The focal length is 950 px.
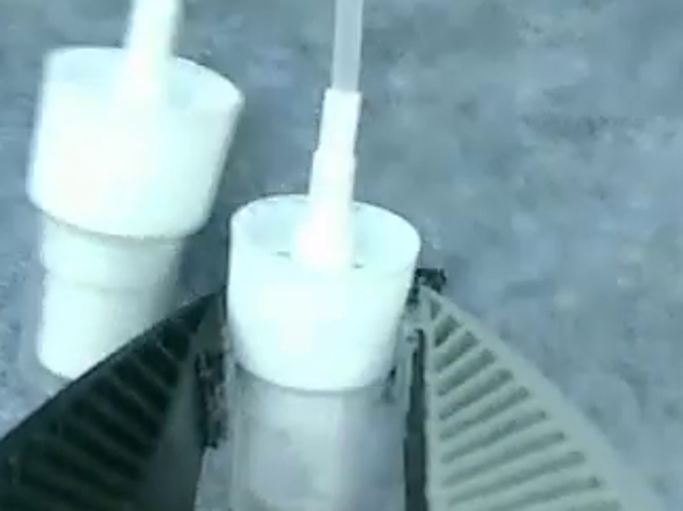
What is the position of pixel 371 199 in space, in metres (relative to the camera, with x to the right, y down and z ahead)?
(0.004, -0.007, 0.123)

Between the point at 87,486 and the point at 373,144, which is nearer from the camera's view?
the point at 87,486

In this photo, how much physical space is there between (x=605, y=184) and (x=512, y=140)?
13 millimetres

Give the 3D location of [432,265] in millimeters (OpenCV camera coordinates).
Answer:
(12, 1, 126)

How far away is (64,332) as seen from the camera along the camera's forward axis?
0.390 feet

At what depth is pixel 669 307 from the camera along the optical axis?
12.5 cm

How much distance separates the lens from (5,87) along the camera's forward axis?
0.399 ft

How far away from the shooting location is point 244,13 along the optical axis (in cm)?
11.6

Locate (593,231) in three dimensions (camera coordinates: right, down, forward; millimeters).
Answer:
(31, -3, 122)

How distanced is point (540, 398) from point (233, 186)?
0.047 meters

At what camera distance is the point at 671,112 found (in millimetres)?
116

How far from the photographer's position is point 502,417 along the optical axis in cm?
10.1

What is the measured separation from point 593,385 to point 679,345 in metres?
0.012

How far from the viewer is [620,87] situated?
4.54 inches

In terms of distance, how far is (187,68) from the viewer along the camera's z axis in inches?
4.39

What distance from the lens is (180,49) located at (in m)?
0.118

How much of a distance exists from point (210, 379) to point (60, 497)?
1.12 inches

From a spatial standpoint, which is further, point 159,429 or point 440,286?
point 440,286
